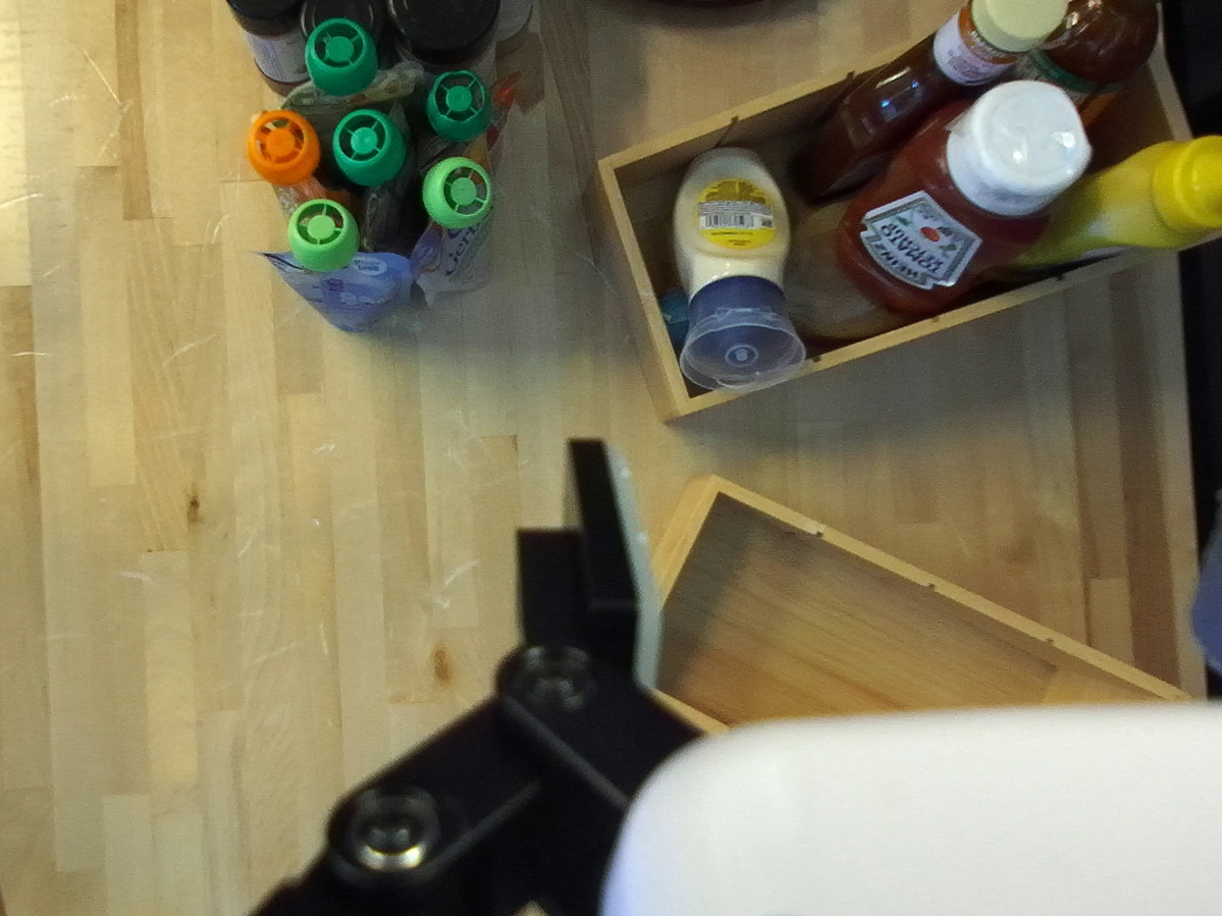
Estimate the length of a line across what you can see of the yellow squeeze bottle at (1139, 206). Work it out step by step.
Real size ≈ 4.1 cm
Edge pixels: (1131, 157), (1146, 246)
Apparent size = √((1146 - 1131)² + (246 - 157)²) = 90 px
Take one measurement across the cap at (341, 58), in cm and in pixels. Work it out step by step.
Real size ≈ 3.7 cm
Edge pixels: (341, 17), (341, 96)
Apparent size = 96 - 17 = 79 px
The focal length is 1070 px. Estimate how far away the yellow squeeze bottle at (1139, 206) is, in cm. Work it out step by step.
Distance from the camera = focal length × real size / apparent size = 1070 × 4.1 / 90 = 48.7 cm
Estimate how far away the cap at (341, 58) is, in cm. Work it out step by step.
Distance from the camera = focal length × real size / apparent size = 1070 × 3.7 / 79 = 50.1 cm
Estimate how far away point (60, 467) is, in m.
0.629
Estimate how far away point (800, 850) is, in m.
0.071
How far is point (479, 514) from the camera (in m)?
0.637
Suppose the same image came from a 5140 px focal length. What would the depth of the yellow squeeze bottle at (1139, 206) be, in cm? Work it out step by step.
Distance from the camera = focal length × real size / apparent size = 5140 × 4.1 / 90 = 234.2 cm
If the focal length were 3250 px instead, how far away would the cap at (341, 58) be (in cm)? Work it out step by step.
Distance from the camera = focal length × real size / apparent size = 3250 × 3.7 / 79 = 152.2 cm
